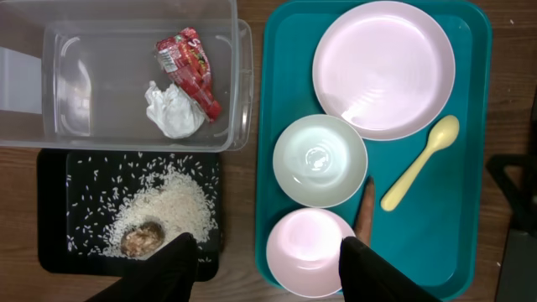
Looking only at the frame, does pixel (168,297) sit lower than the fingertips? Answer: yes
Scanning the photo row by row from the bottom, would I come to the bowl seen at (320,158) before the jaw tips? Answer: no
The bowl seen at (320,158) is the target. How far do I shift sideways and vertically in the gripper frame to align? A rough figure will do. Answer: right 7 cm, down 11 cm
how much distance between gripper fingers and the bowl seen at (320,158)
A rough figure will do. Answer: about 30 cm
